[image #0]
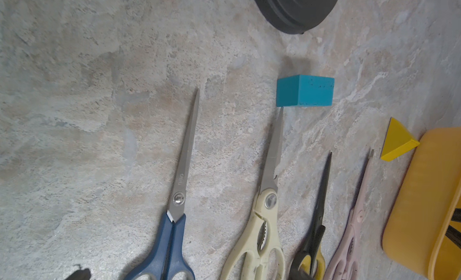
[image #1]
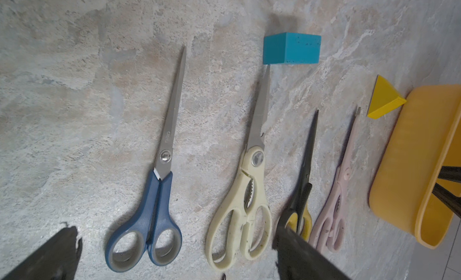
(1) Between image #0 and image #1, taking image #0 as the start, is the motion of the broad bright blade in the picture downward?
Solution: no
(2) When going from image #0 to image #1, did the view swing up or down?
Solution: down
